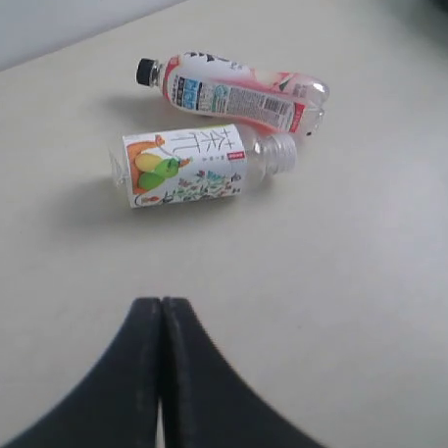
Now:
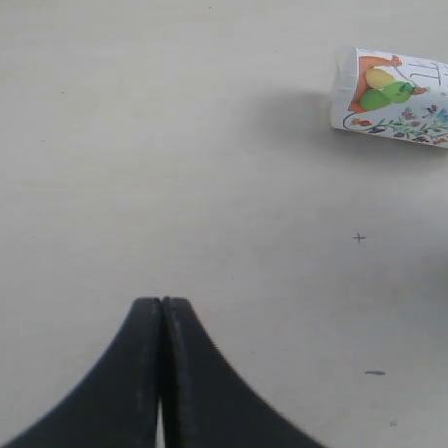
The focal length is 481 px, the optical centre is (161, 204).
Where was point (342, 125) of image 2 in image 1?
[136, 205]
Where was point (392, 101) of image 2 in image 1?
[165, 177]
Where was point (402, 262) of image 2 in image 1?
[216, 318]
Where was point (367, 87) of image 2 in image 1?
[140, 172]
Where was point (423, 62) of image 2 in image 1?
[182, 134]
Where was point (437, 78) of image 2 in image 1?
[196, 146]
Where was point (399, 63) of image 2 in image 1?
[162, 141]
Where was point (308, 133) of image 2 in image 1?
[111, 219]
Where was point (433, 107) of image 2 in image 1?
[201, 172]
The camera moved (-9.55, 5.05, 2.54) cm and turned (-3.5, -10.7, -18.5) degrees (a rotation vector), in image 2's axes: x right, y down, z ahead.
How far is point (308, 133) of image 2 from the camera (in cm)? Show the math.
Match in image 1: (111, 219)
Lens distortion: small
Without the rotation = (111, 219) rotated by (3.5, 10.7, 18.5) degrees = (202, 188)
Disparity in x = 202 - 308 = -106 px
Pixels from centre = 202 - 161 = 41 px
Depth = (focal length * move right - pixels from centre * move ahead) / disparity = (481 * (-9.55) - 41 * 2.54) / (-106) = (-4593.55 - 104.14) / (-106) = -4697.69 / (-106) = 44.3 cm
